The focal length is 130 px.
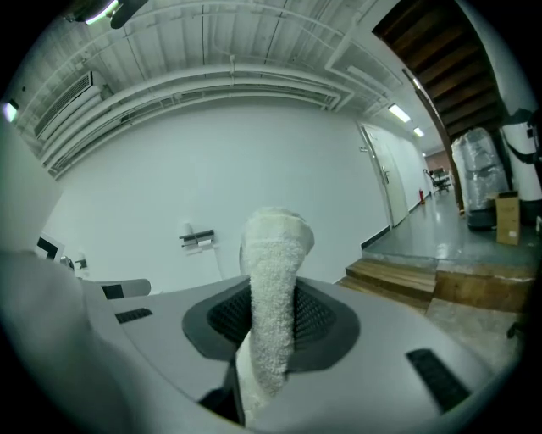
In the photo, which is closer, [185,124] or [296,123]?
[185,124]

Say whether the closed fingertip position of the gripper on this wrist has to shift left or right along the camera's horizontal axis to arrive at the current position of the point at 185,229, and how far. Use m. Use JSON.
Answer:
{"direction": "left", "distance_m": 0.708}

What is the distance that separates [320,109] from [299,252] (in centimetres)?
240.1

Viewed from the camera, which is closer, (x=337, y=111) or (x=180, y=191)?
(x=180, y=191)

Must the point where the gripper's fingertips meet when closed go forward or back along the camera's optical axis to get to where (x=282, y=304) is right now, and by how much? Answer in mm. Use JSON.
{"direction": "back", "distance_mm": 31}

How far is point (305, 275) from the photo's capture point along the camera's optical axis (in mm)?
1257

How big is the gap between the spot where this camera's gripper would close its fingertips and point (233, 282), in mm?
31

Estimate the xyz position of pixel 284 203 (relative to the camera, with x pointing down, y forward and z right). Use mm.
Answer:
(-109, 1274, 124)

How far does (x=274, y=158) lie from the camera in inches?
51.11

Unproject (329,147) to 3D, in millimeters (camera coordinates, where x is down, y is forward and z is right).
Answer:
(-910, 1548, 766)

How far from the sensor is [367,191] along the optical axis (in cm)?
168.4

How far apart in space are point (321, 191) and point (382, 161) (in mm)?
1759

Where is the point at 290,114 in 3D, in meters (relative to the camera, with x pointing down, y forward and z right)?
(-1.327, 1.443, 0.242)

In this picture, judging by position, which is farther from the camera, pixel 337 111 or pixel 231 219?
pixel 337 111

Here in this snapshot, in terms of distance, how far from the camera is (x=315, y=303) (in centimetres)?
6.4

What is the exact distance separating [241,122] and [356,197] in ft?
5.764

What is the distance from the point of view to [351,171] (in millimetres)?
1623

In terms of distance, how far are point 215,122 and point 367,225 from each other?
2.366m

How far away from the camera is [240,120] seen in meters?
1.241

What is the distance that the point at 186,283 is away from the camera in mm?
951

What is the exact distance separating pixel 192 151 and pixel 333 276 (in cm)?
205.4

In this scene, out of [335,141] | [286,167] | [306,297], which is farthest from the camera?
[335,141]

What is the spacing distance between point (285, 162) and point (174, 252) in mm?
1407

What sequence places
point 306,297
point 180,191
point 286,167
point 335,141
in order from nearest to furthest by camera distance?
point 306,297, point 180,191, point 286,167, point 335,141

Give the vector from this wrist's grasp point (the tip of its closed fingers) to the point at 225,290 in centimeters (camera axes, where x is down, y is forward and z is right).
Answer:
(-0.5, -3.4, -2.3)

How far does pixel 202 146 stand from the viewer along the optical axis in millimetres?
1103

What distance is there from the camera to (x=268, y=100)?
4.521 feet
